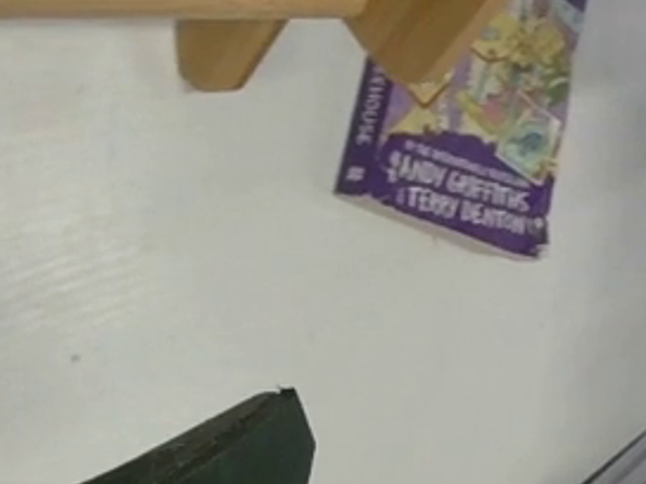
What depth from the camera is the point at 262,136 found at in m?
0.444

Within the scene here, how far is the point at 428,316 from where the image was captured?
54.0cm

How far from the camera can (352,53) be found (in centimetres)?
47.7

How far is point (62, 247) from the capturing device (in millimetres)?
386

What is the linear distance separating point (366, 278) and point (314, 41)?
11.3 centimetres

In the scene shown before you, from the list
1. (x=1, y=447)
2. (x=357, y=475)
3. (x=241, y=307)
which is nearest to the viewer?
(x=1, y=447)

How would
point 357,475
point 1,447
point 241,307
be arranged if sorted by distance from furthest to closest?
point 357,475 → point 241,307 → point 1,447

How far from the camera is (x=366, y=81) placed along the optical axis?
0.478 meters

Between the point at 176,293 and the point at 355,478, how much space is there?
0.486 feet

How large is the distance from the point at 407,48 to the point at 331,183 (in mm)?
146

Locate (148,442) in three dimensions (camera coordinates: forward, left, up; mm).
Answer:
(421, 64, -77)

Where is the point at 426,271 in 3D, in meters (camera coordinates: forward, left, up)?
(0.534, -0.053, -0.015)

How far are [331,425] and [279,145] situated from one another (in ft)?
0.443

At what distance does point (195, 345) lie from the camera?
432 mm

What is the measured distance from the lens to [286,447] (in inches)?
5.66

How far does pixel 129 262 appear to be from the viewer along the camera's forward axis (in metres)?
0.406

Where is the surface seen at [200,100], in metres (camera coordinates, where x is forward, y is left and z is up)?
(0.420, 0.043, 0.053)

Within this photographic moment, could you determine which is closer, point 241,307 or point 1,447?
point 1,447

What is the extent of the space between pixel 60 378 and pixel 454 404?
0.240m

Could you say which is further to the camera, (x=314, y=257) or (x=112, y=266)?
(x=314, y=257)

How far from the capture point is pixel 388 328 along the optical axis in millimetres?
518

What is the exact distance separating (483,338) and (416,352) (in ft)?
0.196
